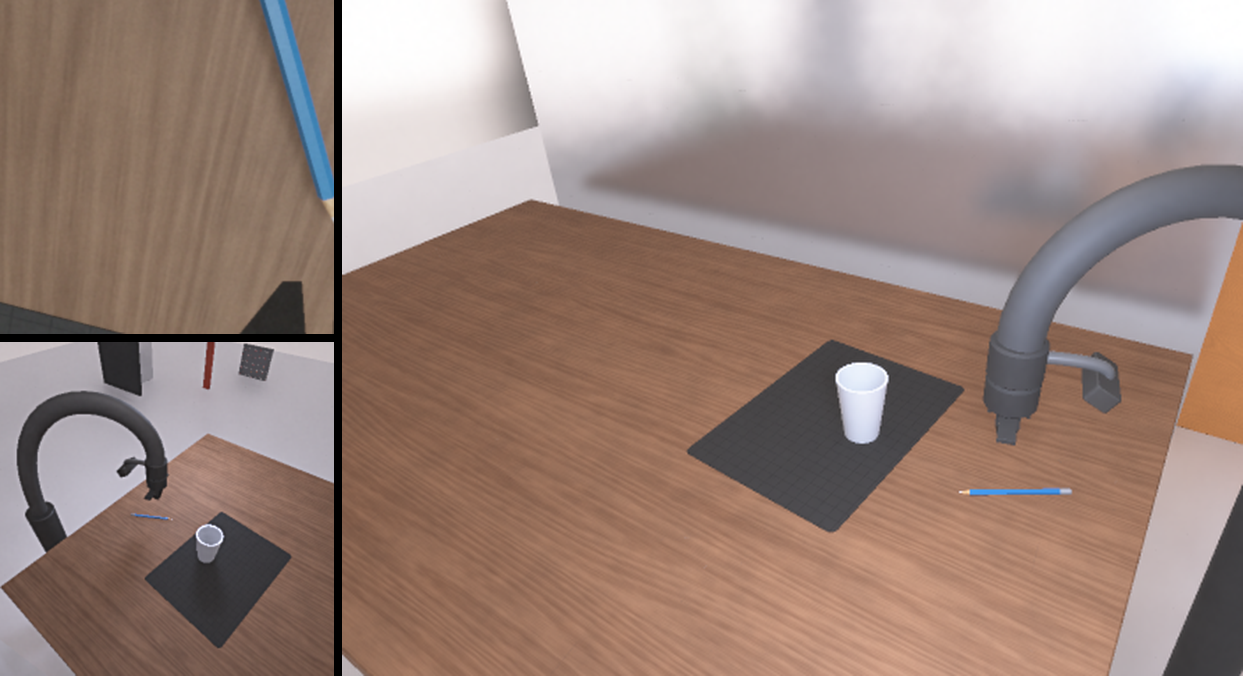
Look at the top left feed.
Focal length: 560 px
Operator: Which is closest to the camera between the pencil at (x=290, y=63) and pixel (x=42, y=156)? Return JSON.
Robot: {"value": "pencil at (x=290, y=63)"}
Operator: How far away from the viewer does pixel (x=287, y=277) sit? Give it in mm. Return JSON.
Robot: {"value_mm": 219}
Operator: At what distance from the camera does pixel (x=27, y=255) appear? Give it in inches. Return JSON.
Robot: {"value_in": 9.3}
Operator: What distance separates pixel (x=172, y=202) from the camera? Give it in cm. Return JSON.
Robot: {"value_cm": 21.0}
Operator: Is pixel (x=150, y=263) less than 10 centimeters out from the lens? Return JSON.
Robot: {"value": false}
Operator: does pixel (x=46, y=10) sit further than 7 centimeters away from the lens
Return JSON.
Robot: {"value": true}
